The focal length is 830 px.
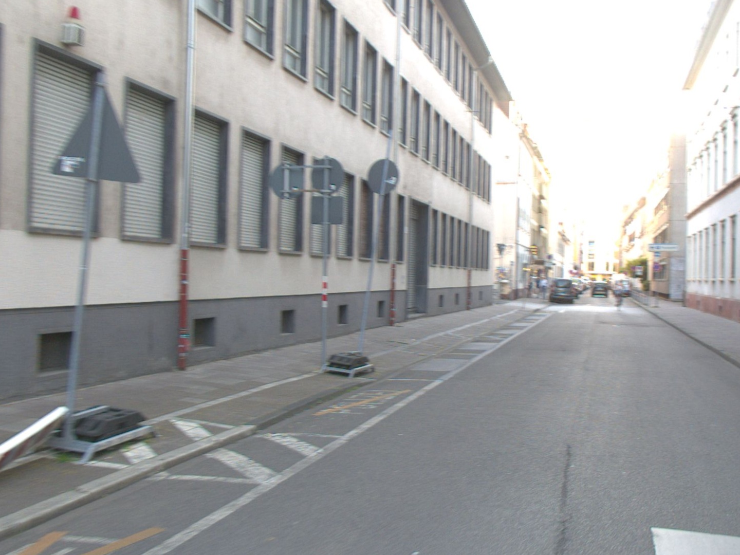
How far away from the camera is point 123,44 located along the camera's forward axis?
35.5 feet

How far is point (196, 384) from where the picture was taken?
1072 cm

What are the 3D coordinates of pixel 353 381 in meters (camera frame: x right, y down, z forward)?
(-0.24, 1.45, 12.12)

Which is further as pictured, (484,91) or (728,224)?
(484,91)

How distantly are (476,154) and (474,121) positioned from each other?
159 centimetres

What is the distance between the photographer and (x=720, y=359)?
16.9 m

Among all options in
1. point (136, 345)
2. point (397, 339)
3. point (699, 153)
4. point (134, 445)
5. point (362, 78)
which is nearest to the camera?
point (134, 445)

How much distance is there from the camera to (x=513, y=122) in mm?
63933

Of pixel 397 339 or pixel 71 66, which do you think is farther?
pixel 397 339

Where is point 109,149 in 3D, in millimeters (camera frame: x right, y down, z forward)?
(-2142, -1001, 6884)

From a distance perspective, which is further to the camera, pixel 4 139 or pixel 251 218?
pixel 251 218

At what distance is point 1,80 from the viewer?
28.6 feet

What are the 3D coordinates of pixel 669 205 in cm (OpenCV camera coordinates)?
(2622, -599, 7175)

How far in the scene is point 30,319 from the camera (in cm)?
926

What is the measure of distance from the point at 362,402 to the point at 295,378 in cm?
204

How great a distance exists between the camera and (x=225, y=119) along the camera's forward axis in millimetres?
13790

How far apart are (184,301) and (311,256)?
5.74m

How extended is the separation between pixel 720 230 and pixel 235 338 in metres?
31.7

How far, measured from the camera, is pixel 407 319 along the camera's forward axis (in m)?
26.1

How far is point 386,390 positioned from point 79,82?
5.42m

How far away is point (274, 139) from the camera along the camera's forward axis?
15.8 meters

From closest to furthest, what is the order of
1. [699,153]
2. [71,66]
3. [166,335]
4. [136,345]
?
[71,66] → [136,345] → [166,335] → [699,153]

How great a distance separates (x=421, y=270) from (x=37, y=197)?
825 inches
